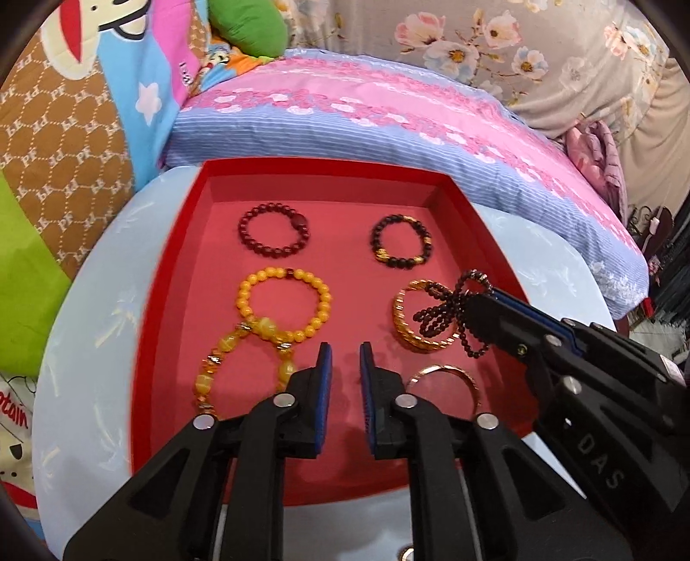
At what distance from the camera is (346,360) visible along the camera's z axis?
165mm

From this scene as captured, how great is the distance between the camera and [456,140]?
369 millimetres

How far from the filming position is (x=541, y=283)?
0.245 m

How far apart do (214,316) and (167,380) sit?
0.056 metres

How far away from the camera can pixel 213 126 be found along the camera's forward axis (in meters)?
0.285

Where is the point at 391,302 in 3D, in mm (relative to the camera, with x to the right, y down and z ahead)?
(35, 16, 197)

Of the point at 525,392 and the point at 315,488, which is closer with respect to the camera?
the point at 315,488

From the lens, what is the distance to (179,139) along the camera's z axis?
0.948 ft

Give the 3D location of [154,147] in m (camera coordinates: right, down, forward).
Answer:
(-0.246, -0.172, 0.246)

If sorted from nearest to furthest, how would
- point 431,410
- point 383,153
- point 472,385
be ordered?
point 431,410 → point 472,385 → point 383,153

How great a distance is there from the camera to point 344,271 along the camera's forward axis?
8.16 inches

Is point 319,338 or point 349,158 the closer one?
point 319,338

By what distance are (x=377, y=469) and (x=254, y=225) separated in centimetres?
20.8

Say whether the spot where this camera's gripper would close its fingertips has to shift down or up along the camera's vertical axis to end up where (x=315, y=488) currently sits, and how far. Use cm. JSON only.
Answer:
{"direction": "down", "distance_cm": 8.0}

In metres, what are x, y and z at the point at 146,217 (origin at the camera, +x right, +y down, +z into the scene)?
(-0.197, -0.063, 0.205)

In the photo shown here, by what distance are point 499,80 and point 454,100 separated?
15.96 inches

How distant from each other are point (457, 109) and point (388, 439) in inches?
28.90

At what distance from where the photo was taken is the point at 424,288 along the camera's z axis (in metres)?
0.208

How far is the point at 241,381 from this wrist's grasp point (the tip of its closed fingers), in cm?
6.8

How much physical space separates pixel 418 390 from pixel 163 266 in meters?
0.177

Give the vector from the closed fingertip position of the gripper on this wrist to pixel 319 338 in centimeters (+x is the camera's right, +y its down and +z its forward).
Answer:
(-1.6, 0.3, 4.0)

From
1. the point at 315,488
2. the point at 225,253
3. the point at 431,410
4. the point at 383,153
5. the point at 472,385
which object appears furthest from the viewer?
the point at 383,153

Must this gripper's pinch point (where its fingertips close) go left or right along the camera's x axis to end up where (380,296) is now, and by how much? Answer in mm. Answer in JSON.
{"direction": "right", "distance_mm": 27}

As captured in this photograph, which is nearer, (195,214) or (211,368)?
(211,368)

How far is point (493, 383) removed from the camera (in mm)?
167

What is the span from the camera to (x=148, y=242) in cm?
18.9

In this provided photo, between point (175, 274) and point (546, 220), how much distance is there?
51.0cm
